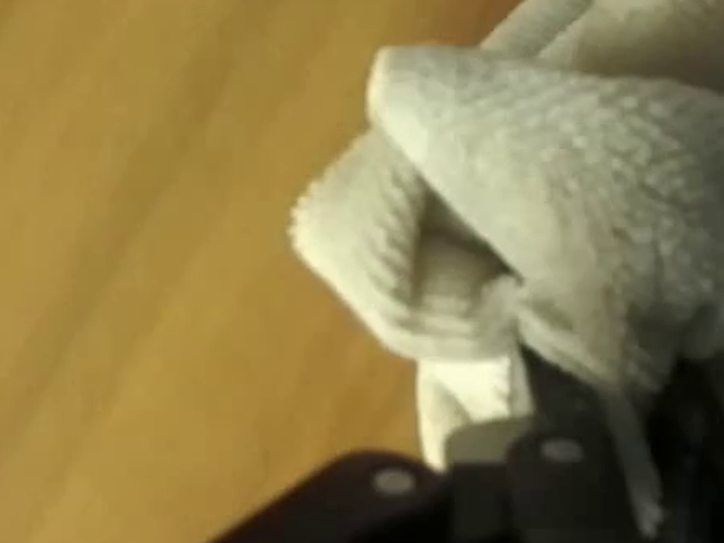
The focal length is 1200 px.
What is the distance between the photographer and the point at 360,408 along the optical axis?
0.222 meters

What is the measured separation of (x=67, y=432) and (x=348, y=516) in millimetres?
121

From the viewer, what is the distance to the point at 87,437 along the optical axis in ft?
0.730

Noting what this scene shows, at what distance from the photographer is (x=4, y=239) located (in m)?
0.228

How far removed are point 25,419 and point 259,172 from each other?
2.49 inches

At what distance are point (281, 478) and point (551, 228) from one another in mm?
93

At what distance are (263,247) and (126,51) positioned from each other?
0.152 ft

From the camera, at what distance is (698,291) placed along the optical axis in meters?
0.143

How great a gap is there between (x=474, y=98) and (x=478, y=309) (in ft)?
0.092

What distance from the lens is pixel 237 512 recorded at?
219 mm

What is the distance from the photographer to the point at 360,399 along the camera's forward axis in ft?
0.728

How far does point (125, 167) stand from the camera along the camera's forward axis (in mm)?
229

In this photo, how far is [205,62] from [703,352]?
0.120 meters

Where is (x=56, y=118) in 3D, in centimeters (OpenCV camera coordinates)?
(-5.9, -2.9, 22.9)

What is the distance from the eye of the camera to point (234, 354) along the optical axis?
0.224 metres

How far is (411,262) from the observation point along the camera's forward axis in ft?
0.526

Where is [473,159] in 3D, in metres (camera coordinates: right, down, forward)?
(0.014, -0.014, 0.150)

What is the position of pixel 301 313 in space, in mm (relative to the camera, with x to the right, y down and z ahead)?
(-11, 8, 224)
